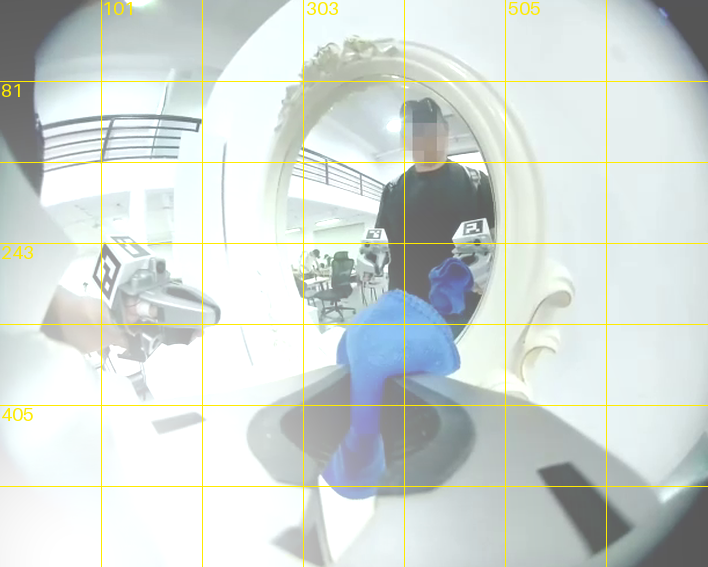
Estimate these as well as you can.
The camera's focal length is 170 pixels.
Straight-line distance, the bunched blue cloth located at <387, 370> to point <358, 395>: one inch.
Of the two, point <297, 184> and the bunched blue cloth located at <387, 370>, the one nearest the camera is the bunched blue cloth located at <387, 370>.
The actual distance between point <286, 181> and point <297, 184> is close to one hundred thirty-two inches.
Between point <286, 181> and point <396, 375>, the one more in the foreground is point <396, 375>.
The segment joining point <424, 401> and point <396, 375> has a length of one inch.
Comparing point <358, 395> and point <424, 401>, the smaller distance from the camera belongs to point <424, 401>.
